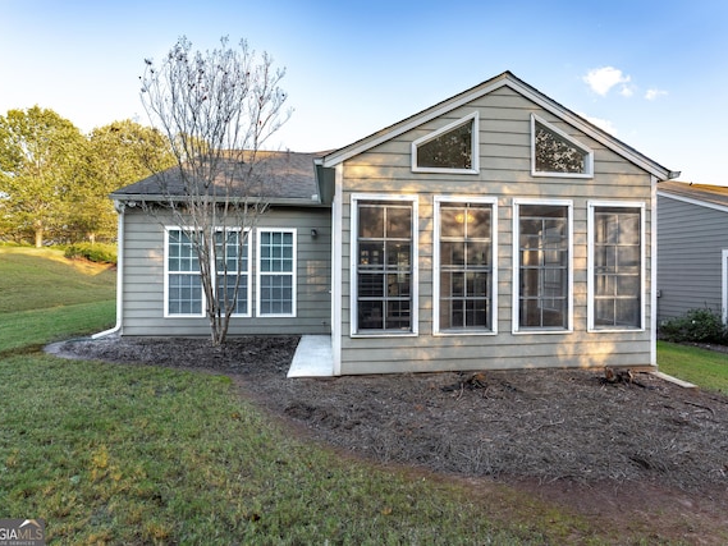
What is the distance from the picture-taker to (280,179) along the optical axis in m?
9.18

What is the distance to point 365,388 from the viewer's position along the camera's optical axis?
481cm

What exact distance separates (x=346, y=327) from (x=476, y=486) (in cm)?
300

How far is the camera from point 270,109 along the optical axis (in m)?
7.33

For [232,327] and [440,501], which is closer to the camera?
[440,501]

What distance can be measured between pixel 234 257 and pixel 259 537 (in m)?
7.01

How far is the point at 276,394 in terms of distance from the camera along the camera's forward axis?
15.3ft

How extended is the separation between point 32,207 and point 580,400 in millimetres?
32056

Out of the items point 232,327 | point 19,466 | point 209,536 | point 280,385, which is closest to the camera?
point 209,536

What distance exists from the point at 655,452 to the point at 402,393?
257 cm

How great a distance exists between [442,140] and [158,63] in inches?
223

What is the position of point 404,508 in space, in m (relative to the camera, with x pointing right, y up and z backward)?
(0.27, -1.53, -2.33)

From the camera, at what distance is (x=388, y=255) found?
17.8ft

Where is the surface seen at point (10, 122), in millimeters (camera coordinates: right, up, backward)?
(-23810, 10187, -24878)

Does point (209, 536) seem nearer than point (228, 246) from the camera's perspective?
Yes

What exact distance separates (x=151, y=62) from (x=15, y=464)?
6925 mm

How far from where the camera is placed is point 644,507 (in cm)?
239

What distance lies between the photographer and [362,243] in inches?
210

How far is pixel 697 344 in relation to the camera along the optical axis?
29.3 ft

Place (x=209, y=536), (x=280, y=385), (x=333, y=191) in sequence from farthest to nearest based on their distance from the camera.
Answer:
1. (x=333, y=191)
2. (x=280, y=385)
3. (x=209, y=536)

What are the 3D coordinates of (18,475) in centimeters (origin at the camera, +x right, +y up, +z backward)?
(-247, -145, -264)

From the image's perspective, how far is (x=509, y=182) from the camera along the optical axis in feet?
18.0
